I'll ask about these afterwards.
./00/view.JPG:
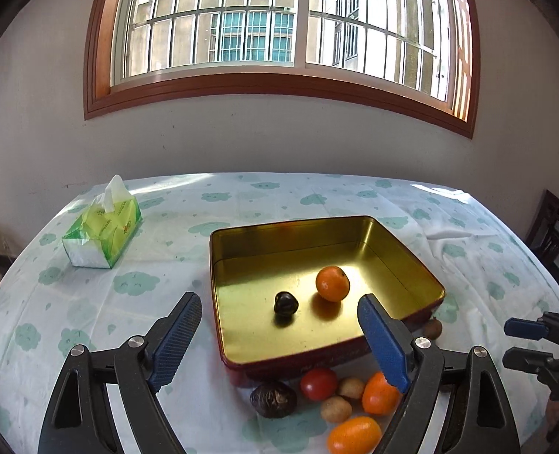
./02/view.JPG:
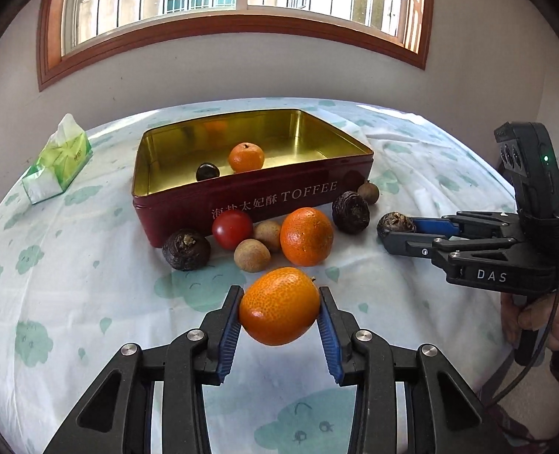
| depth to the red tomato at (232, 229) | 159 mm |
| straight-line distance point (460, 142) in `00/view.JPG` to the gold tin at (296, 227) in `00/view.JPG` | 912 mm |
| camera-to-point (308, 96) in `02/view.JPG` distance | 698 mm |
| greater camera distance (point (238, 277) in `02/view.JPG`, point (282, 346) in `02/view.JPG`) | point (238, 277) in `02/view.JPG` |
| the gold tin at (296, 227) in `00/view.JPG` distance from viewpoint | 303 mm |
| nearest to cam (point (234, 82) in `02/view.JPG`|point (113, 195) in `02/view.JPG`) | point (113, 195) in `02/view.JPG` |
